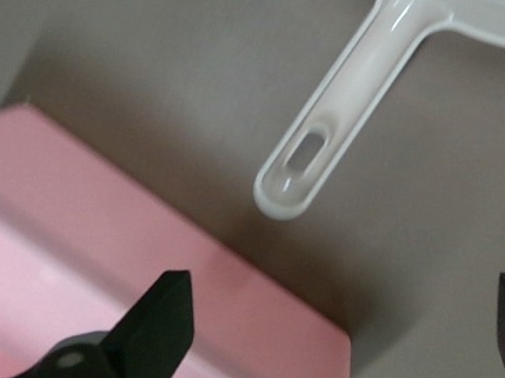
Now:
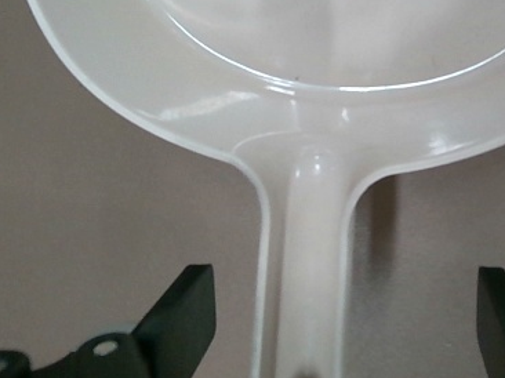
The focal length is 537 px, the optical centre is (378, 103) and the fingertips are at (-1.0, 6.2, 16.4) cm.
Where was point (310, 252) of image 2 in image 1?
[378, 50]
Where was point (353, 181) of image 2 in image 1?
[428, 22]
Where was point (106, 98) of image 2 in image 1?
out of view
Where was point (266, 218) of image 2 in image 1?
[375, 11]
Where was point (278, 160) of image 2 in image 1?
out of view
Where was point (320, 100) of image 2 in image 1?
out of view
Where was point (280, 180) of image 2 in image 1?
out of view
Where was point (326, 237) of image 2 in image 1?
[391, 47]
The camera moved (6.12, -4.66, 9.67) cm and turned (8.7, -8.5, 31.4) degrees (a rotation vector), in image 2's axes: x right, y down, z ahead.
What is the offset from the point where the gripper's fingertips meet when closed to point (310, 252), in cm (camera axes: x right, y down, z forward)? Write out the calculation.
In image 1: (378, 50)
Lens distortion: small
With the camera's turn undone = (378, 50) rotated by (-8.7, 8.5, -31.4) degrees = (448, 114)
Disparity in x = 448 − 310 = 138 px
Pixels from centre = 448 − 378 = 70 px
Depth = (focal length × move right − pixels from centre × move ahead) / disparity = (537 × 6.12 − 70 × 9.67) / 138 = (3286.44 − 676.9) / 138 = 2609.54 / 138 = 18.9 cm
Right of the camera = (x − centre x) × depth / focal length = (310 − 378) × 18.9 / 537 = -2.4 cm
Down from the camera = (y − centre y) × depth / focal length = (252 − 103) × 18.9 / 537 = 5.2 cm
From the fingertips = (right, down, depth) − fingertips = (-2.4, 5.2, 18.9) − (-1.0, 6.2, 16.4) = (-1.4, -1.0, 2.5) cm
Would closing now pinch that exact spot? no
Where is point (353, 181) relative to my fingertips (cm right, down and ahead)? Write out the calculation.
In image 1: (428, 22)
Lens distortion: small
With the camera's turn undone = (428, 22) rotated by (-8.7, 8.5, -31.4) degrees = (476, 64)
Disparity in x = 476 − 353 = 123 px
Pixels from centre = 476 − 378 = 98 px
Depth = (focal length × move right − pixels from centre × move ahead) / disparity = (537 × 6.12 − 98 × 9.67) / 123 = (3286.44 − 947.66) / 123 = 2338.78 / 123 = 19.0 cm
Right of the camera = (x − centre x) × depth / focal length = (353 − 378) × 19.0 / 537 = -0.9 cm
Down from the camera = (y − centre y) × depth / focal length = (181 − 103) × 19.0 / 537 = 2.8 cm
From the fingertips = (right, down, depth) − fingertips = (-0.9, 2.8, 19.0) − (-1.0, 6.2, 16.4) = (0.1, -3.4, 2.6) cm
Would closing now pinch that exact spot? no
